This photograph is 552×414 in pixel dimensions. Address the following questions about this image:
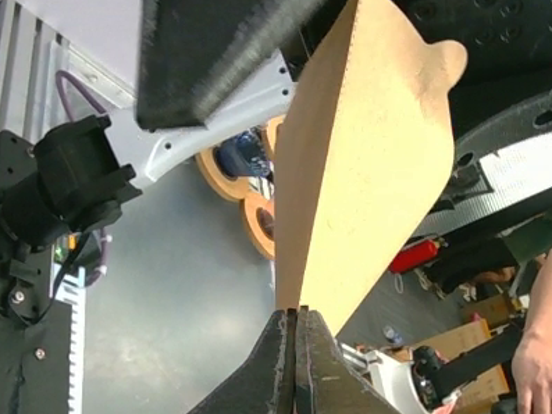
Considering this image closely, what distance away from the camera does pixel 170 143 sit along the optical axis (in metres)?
0.509

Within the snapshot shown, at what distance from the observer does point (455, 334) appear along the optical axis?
3.816 metres

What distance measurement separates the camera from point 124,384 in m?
0.615

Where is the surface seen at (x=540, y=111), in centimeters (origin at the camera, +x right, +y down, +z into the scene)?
(9.1, -3.3, 20.3)

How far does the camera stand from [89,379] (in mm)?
578

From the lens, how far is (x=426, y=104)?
182 millimetres

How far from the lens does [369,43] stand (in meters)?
0.166

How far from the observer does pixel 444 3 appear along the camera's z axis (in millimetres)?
184

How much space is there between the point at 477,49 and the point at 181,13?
11.6 cm

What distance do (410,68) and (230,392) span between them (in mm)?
124

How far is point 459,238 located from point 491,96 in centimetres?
432.2

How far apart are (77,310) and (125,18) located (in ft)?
1.276

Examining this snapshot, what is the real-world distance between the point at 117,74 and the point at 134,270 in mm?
301

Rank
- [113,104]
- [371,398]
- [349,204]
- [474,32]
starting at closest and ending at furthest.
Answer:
[371,398], [349,204], [474,32], [113,104]

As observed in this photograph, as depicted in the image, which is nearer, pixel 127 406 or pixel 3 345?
pixel 3 345

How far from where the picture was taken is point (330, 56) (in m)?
0.168

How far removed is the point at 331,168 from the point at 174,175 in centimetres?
74.5

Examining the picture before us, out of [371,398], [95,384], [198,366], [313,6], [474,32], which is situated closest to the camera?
[371,398]

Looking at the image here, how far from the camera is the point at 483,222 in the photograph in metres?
4.268

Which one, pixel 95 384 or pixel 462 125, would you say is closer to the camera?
pixel 462 125

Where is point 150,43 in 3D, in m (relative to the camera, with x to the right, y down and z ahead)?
(-0.024, -0.031, 0.118)

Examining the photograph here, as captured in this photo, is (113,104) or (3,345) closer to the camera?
(3,345)

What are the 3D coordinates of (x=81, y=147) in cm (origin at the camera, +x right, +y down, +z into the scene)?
(-16.0, -4.8, 50.5)
